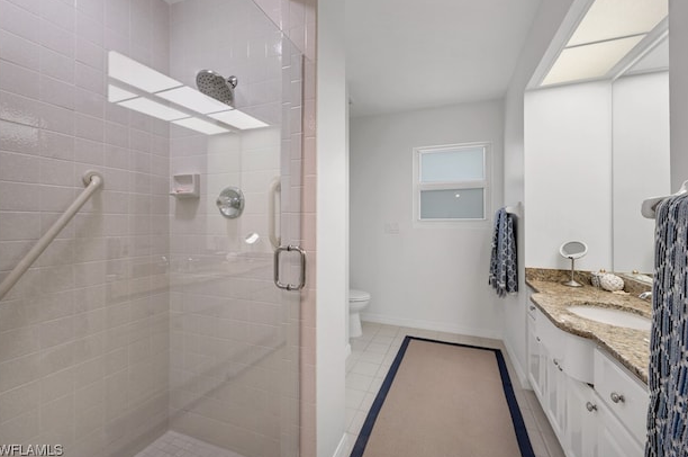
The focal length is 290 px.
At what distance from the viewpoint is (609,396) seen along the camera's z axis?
40.8 inches

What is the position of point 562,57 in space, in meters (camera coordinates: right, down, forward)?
(1.31, -1.02, 1.71)

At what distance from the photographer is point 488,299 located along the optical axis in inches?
120

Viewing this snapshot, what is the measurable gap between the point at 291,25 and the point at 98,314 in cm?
141

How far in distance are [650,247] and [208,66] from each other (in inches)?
103

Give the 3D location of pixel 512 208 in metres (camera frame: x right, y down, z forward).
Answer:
(1.36, -0.16, 2.33)

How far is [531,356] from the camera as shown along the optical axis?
6.37 feet

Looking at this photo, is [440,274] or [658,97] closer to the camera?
[658,97]

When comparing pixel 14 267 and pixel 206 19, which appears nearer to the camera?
pixel 14 267

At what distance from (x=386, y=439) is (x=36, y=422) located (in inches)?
59.9

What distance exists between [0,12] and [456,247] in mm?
3289

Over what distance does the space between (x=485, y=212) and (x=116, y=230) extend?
308 cm

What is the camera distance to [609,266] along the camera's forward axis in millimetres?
1960

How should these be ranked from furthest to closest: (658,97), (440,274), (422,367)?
(440,274), (422,367), (658,97)

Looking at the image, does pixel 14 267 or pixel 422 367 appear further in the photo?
pixel 422 367

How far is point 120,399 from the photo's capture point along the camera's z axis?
1162 mm

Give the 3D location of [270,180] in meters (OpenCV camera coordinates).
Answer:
(-0.32, -0.21, 1.25)

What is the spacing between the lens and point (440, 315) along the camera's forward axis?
322cm

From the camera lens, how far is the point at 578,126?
200 centimetres

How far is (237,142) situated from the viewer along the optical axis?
1223 millimetres

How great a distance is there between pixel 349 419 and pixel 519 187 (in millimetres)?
2051

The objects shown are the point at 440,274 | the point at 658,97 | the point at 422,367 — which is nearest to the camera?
the point at 658,97

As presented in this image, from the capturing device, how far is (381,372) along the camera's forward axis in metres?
2.37
